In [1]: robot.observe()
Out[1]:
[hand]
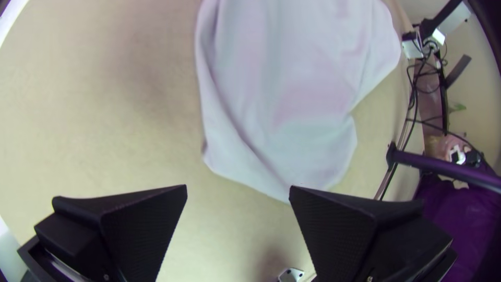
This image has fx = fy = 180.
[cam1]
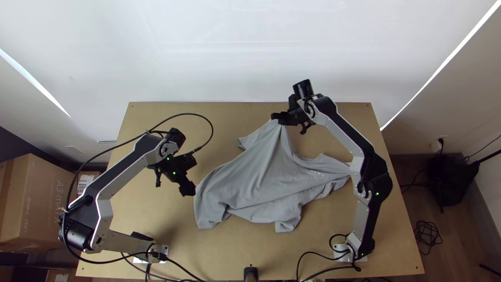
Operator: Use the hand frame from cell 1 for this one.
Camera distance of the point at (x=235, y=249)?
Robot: 19.2 centimetres
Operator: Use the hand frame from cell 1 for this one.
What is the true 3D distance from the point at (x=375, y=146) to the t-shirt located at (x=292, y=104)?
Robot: 20.5 centimetres
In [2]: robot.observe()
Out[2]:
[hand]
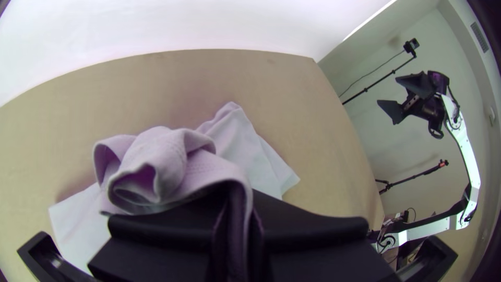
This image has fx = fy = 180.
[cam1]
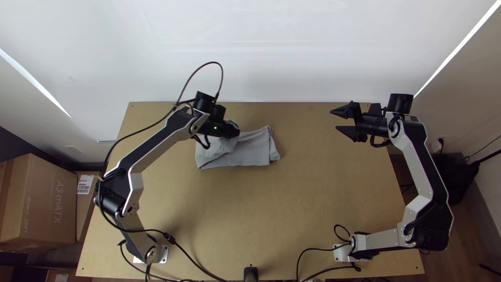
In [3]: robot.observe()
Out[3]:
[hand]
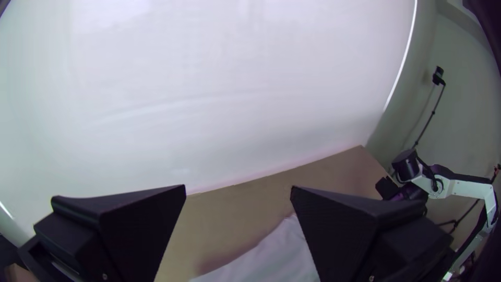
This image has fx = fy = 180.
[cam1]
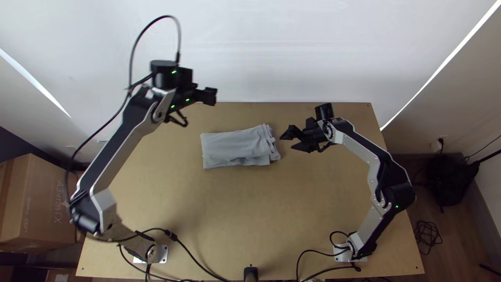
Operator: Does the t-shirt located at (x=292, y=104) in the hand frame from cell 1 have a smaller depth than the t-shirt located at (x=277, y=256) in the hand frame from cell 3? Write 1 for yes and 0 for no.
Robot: 1
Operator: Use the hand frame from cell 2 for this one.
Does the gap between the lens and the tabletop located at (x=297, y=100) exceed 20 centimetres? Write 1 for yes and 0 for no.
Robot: 1
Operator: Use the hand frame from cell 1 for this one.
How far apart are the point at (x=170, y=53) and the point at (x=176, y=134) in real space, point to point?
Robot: 7.7 centimetres
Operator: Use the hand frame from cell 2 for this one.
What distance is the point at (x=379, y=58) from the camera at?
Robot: 109.0 centimetres
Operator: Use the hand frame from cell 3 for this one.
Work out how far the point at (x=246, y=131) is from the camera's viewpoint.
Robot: 42.8 centimetres
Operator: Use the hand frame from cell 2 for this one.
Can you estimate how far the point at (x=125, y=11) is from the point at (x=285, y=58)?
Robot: 46.8 centimetres
